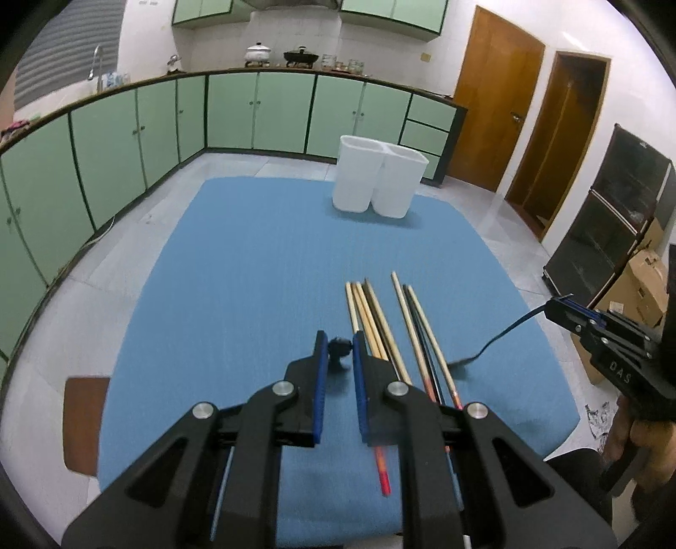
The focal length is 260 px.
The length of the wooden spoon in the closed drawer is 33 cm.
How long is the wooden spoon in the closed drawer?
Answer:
The wooden spoon in the closed drawer is 33 cm long.
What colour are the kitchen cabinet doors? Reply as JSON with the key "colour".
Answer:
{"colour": "green"}
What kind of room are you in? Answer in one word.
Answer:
Kitchen
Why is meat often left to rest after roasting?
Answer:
To help it keep its juices
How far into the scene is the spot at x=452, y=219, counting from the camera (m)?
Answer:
Approximately 0.522 metres
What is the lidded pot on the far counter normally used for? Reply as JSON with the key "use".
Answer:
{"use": "cooking food"}
